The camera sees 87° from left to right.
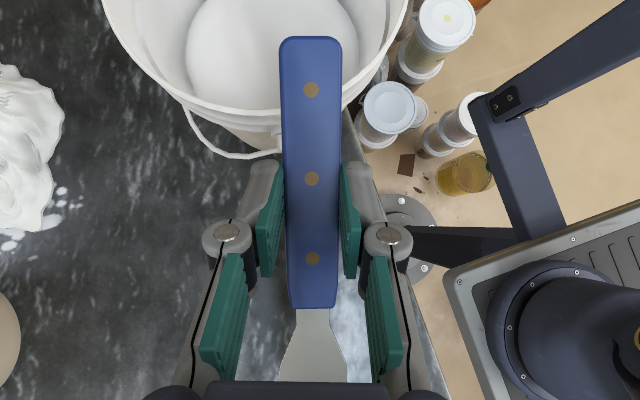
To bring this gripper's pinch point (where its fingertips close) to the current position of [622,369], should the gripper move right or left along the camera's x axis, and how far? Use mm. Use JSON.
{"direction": "right", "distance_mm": 188}

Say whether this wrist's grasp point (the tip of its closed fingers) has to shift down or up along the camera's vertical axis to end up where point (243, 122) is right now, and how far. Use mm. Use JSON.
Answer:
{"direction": "up", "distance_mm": 56}

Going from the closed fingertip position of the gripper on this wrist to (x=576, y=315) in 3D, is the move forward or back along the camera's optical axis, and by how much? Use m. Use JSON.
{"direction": "forward", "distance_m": 0.110}

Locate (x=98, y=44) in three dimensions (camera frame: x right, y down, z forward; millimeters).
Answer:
(-287, -201, 435)

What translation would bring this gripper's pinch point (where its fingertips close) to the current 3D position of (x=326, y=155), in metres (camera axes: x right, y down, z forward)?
(0.006, -0.020, 0.000)

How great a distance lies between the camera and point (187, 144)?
1.416ft

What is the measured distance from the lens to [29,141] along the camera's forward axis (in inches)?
16.11

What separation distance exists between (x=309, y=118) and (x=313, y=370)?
12.1 centimetres

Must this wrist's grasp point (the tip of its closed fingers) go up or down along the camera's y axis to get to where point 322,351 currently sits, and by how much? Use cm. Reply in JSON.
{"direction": "down", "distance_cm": 7.2}

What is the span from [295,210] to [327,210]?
1.3 cm

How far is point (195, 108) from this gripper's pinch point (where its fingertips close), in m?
0.143

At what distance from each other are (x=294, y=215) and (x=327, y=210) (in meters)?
0.014

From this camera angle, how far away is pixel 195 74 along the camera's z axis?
0.333 metres

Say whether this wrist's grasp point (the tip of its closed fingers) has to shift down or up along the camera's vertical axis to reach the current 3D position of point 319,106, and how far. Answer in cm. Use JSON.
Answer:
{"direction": "up", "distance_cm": 3.9}

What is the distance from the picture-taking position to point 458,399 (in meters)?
1.291

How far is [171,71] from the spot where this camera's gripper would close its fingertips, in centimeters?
22.6

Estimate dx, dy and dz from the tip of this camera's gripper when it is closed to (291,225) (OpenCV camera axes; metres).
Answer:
(-0.008, 0.009, 0.006)

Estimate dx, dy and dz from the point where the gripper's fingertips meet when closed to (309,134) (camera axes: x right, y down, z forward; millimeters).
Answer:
(-1, -28, -2)

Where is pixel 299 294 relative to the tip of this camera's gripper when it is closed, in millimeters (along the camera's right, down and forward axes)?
(-5, 40, 13)

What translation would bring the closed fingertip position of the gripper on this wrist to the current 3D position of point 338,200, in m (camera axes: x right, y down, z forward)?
(0.011, -0.002, 0.005)
